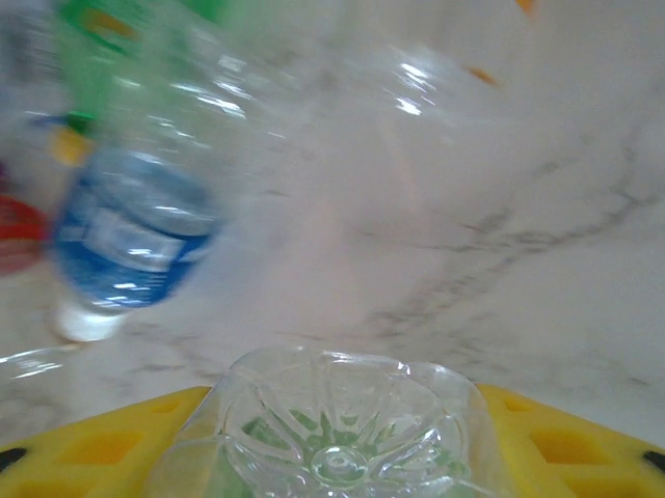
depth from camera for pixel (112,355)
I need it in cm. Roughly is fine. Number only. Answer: 25
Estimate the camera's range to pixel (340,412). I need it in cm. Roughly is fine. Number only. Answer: 9
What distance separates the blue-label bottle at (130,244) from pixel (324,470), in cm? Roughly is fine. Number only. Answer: 12
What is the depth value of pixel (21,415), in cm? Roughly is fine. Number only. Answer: 30
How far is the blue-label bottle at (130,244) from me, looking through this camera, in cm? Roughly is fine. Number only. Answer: 16
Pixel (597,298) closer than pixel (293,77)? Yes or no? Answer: Yes.
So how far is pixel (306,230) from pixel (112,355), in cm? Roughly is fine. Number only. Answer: 16
